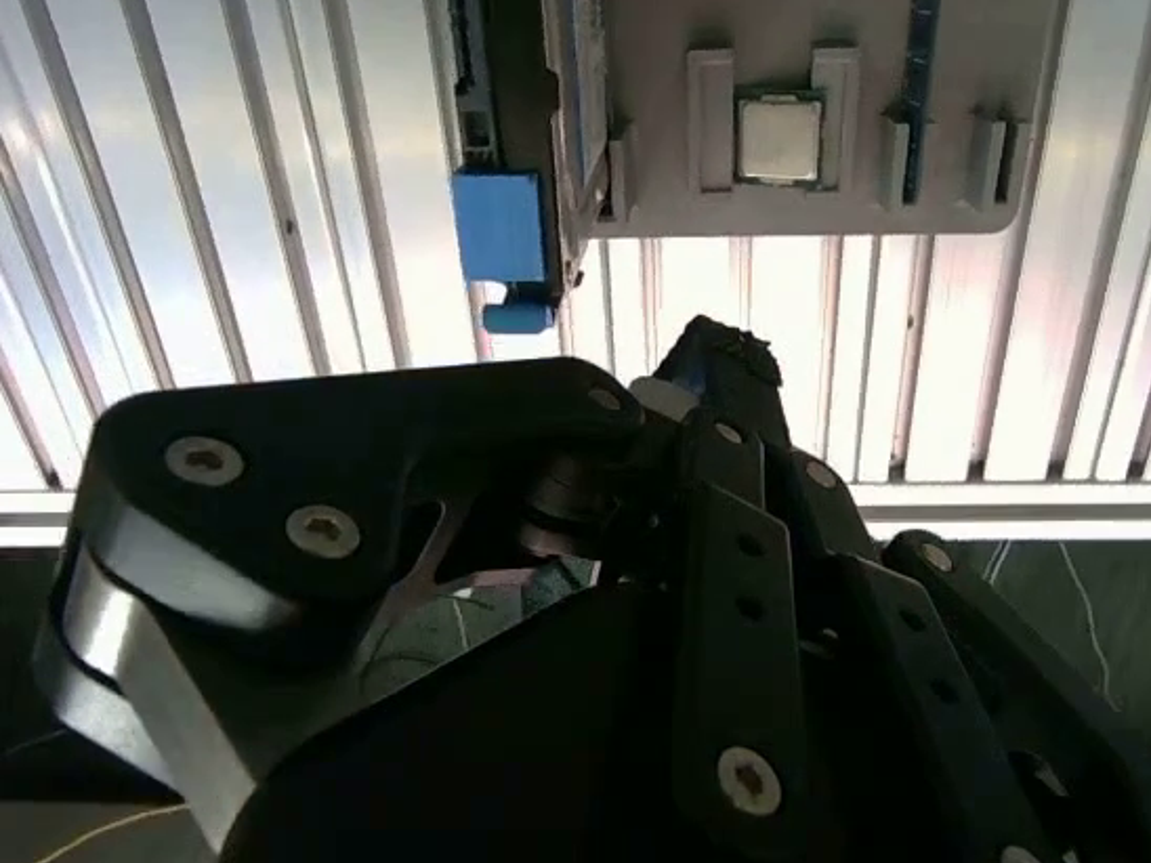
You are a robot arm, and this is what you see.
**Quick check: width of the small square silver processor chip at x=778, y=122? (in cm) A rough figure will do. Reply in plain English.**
It measures about 3 centimeters.

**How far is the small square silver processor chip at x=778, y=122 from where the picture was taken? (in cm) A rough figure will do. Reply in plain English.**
Looks like 32 centimeters.

